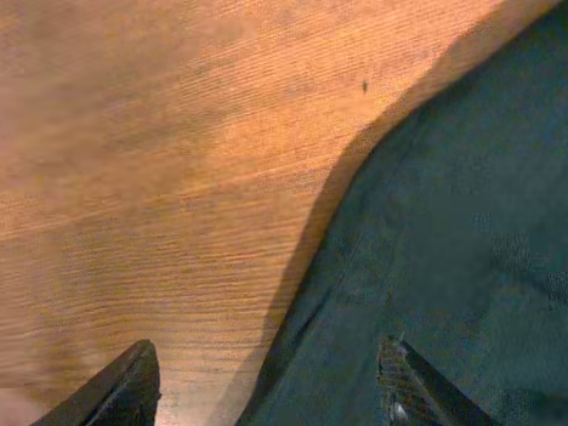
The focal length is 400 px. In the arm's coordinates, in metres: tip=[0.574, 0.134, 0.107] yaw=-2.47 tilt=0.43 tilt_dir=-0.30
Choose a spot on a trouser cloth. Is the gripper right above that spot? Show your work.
Trouser cloth: at (500, 219)
Where the gripper would land: (308, 268)
Gap right in the image: about 0.087 m
Gap up in the image: about 0.028 m
Image right, in the arm's axes = (cos(yaw), sin(yaw)) = (cos(-2.47), sin(-2.47)) = (-0.783, -0.622)
Image up, in the arm's axes = (-sin(yaw), cos(yaw)) = (0.622, -0.783)
Move = gap right * image right + gap up * image up = 0.087 * (-0.783, -0.622) + 0.028 * (0.622, -0.783) = (-0.051, -0.076) m
New position = tip + move = (0.574, 0.134) + (-0.051, -0.076) = (0.523, 0.058) m
Distance to move = sqrt((-0.051)^2 + (-0.076)^2) = 0.092 m
Lined up (within 0.02 m)? 0.092 >= 0.02, so no
